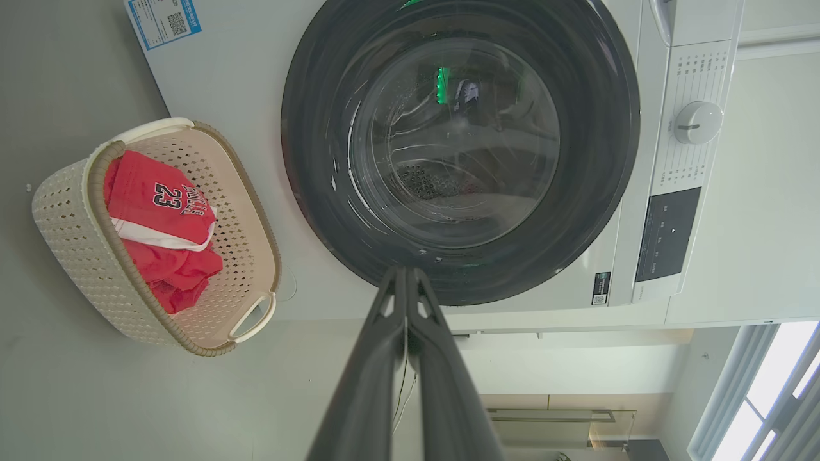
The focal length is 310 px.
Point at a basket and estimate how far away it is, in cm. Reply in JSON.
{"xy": [203, 319], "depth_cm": 45.5}
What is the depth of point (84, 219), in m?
0.289
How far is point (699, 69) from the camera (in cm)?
38.5
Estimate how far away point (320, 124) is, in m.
0.440
